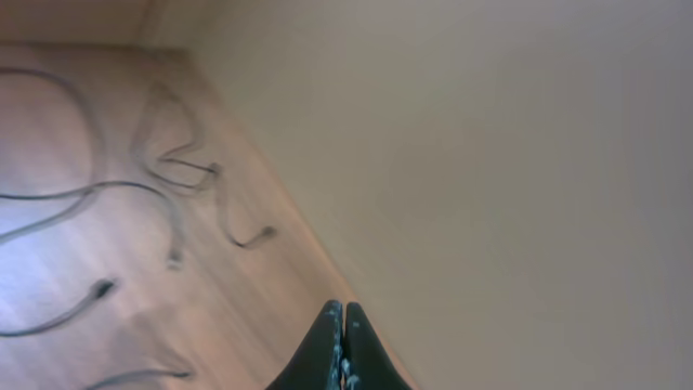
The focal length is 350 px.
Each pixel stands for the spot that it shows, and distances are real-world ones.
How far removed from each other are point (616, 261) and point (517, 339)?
0.206 metres

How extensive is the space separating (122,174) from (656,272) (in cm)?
77.7

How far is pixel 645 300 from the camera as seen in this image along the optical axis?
481 mm

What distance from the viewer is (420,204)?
1.980 feet

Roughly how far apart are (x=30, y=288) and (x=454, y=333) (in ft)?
2.074

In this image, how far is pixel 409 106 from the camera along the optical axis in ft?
1.837

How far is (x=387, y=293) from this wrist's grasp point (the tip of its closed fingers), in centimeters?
62.6

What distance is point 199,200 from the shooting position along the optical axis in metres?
0.611

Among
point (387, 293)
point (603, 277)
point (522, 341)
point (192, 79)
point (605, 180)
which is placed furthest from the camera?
point (192, 79)

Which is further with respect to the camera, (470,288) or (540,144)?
(470,288)

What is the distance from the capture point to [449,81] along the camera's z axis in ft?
1.705

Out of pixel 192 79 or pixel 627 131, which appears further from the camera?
pixel 192 79

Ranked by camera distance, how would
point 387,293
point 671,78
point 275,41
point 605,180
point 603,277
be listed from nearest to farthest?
point 671,78, point 605,180, point 603,277, point 275,41, point 387,293

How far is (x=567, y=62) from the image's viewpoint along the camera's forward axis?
444 millimetres

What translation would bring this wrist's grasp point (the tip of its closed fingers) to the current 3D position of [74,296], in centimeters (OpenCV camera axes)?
(-33.2, 8.9, 32.8)

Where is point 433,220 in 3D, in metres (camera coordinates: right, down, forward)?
(0.148, 0.042, 0.602)

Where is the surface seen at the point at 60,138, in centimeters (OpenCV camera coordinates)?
(-41.5, -8.4, 50.2)

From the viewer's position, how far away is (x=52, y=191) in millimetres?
463

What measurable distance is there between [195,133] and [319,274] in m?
0.369

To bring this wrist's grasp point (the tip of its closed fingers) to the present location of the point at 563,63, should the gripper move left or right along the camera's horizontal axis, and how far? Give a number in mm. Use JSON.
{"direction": "right", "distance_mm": 279}

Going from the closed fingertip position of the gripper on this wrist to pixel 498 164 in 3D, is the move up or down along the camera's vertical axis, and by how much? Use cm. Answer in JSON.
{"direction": "up", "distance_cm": 8.1}

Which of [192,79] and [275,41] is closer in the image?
[275,41]

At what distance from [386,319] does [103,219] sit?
526 millimetres

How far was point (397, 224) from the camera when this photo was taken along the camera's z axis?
2.088 ft

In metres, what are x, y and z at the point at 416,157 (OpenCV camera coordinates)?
(0.114, -0.063, 0.581)

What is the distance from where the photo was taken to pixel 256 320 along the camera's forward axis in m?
0.571

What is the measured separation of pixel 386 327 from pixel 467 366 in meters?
0.168
